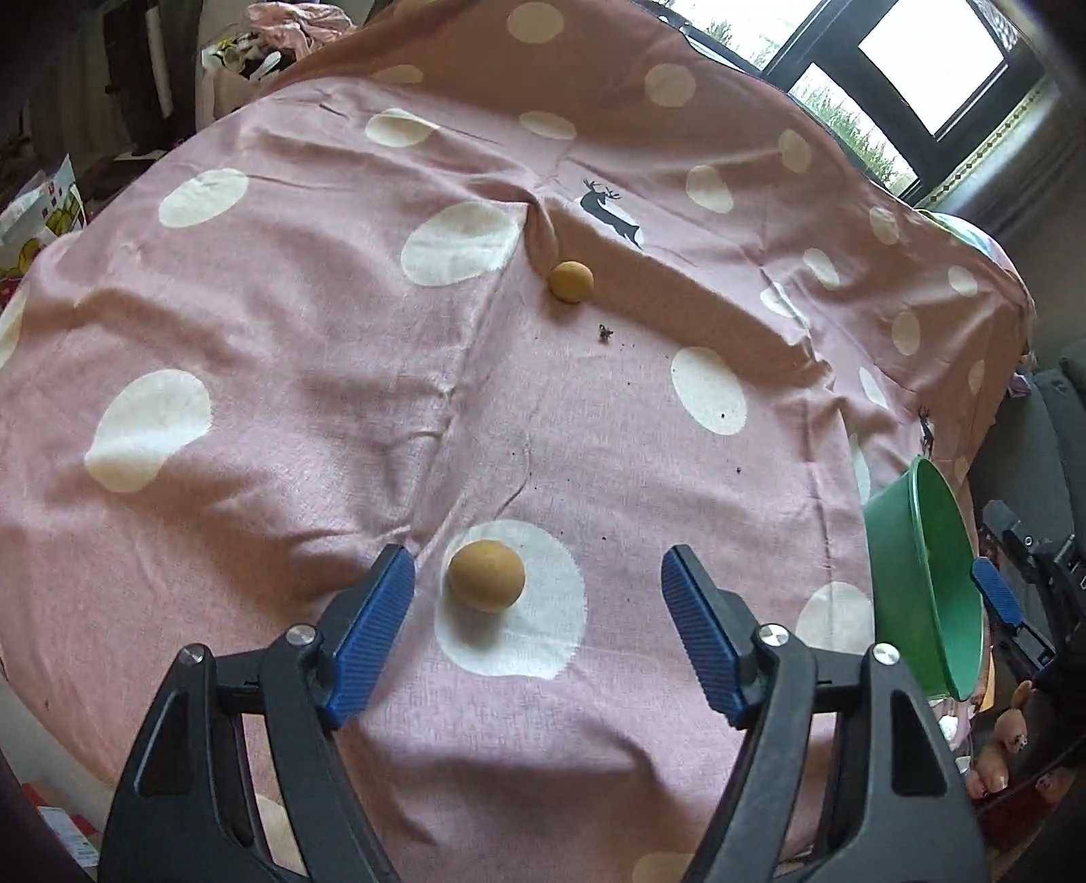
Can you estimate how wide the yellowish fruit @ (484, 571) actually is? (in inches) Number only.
1.0
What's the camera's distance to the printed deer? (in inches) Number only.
12.4
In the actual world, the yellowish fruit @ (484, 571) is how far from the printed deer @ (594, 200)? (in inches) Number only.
12.5
